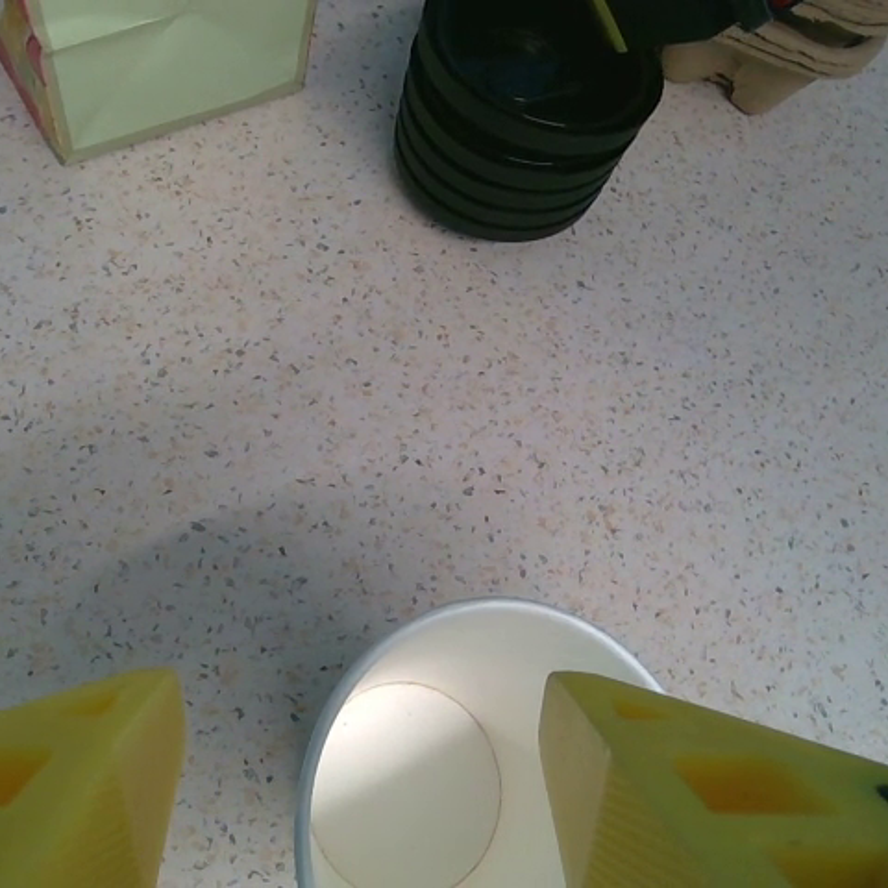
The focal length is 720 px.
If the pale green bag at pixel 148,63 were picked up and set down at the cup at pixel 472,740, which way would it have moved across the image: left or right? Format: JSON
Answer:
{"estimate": "right"}
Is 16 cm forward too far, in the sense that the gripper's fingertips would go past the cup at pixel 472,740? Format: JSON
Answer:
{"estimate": true}
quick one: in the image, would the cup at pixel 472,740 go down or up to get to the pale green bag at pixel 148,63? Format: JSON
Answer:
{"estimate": "up"}
